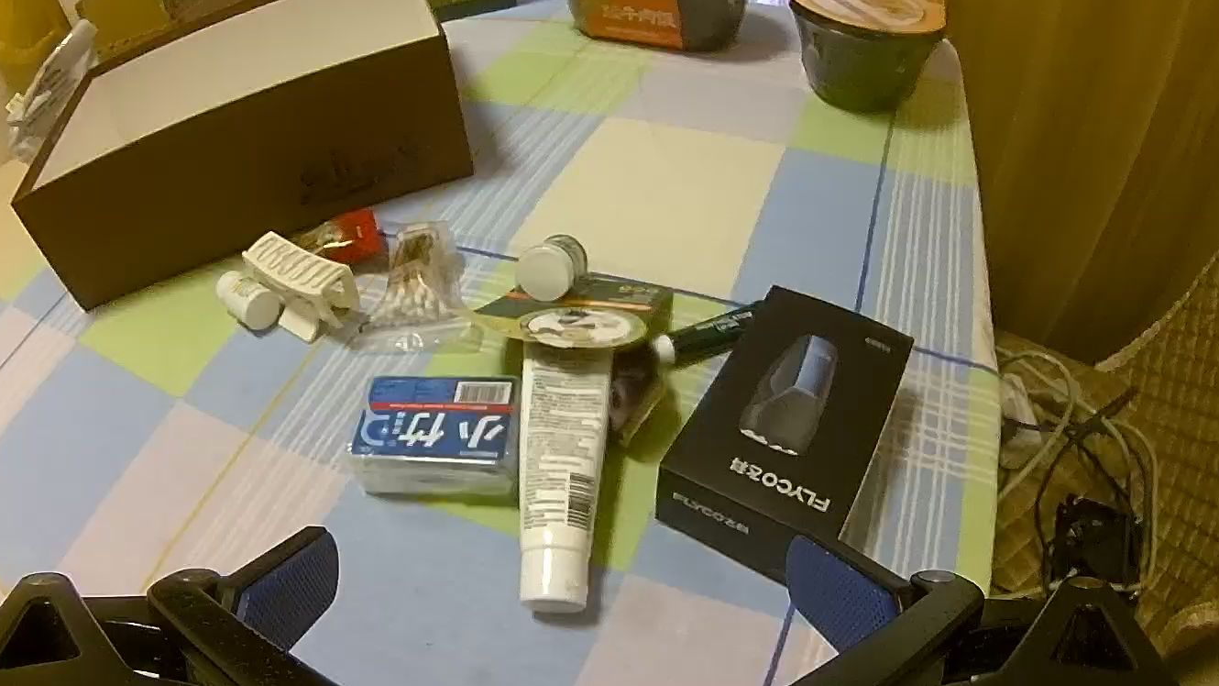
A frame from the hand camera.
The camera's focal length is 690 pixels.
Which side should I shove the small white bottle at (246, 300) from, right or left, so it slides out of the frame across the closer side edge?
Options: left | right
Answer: right
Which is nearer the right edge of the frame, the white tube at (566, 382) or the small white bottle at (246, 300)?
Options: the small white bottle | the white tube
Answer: the white tube
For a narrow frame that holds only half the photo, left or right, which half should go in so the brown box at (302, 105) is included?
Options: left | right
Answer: left
